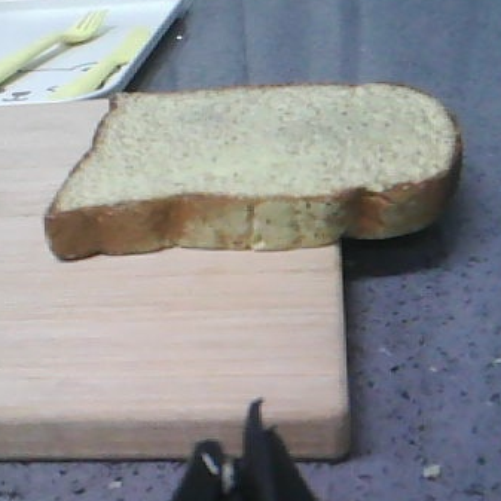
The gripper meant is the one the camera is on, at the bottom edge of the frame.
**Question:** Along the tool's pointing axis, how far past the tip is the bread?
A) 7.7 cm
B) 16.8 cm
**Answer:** B

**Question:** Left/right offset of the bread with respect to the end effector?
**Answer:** 1.1 cm to the right

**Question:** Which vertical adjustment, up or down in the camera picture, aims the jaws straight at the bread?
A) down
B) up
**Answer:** B

